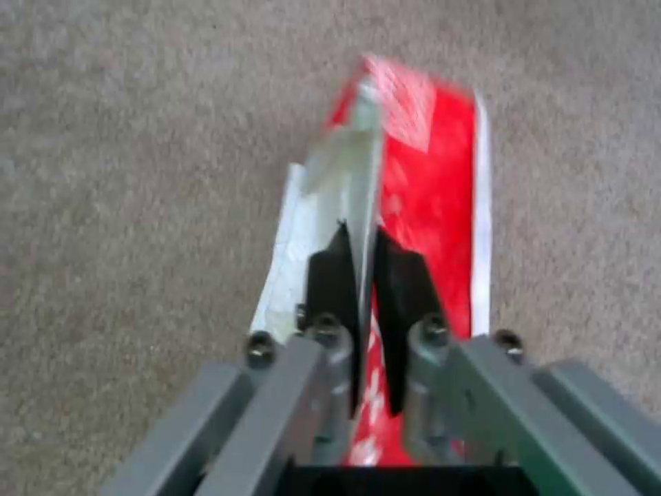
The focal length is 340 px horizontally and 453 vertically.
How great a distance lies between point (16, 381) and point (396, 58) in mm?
219

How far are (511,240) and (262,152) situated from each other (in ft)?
0.481

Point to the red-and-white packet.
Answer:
[420, 186]

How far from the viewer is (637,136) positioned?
0.237m

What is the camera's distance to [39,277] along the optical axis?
0.456ft

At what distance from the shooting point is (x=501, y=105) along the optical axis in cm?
21.4

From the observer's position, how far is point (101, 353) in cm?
13.8

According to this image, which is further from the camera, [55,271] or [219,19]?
[219,19]

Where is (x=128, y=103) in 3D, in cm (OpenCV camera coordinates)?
(-9.8, -5.3, 16.2)

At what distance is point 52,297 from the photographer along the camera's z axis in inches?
5.46

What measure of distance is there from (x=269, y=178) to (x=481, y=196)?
4.58 inches

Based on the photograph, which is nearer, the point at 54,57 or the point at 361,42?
the point at 54,57

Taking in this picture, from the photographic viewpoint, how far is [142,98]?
0.538 ft

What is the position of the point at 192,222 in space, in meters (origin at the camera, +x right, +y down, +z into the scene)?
(-0.065, -0.009, 0.157)

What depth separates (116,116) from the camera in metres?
0.159

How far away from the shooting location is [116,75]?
0.163 metres

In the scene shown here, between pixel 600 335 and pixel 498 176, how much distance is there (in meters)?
0.092

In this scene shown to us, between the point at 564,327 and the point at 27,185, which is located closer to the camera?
the point at 27,185
